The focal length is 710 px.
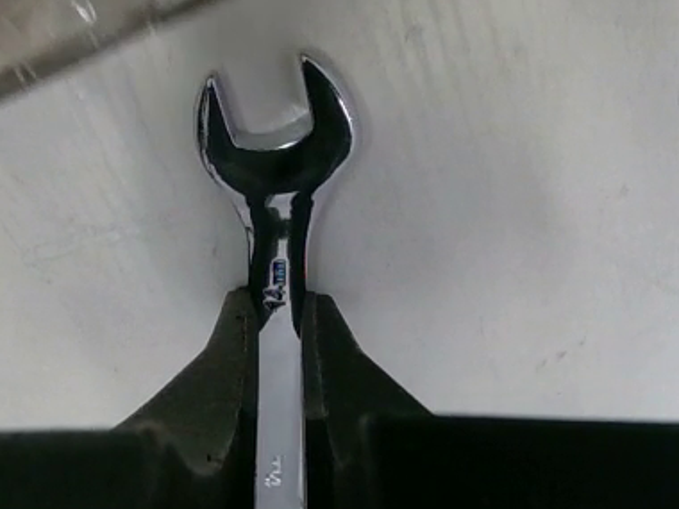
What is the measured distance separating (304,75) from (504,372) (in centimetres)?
8.8

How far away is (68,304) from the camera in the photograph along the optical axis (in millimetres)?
143

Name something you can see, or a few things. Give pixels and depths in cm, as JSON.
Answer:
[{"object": "silver open-end wrench", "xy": [279, 168], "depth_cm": 12.5}]

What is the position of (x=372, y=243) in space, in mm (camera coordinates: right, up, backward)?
(6, 2, -141)

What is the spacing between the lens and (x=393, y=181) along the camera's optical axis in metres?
0.133

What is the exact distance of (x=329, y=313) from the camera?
0.129 metres

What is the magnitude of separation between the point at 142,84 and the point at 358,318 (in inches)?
2.66

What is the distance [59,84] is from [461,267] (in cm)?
8.6

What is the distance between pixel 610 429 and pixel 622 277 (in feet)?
0.417

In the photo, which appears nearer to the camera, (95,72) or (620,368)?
(95,72)

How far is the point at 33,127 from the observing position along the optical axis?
118 mm

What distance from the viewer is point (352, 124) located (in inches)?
4.87

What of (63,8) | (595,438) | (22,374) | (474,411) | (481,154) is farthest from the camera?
(474,411)

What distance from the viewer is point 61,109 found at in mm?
116

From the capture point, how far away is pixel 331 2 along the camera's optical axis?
0.111 m

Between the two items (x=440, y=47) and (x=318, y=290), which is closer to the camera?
(x=440, y=47)

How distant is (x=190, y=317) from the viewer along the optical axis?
148mm

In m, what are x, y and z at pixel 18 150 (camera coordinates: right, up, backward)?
(-0.057, 0.018, -0.121)
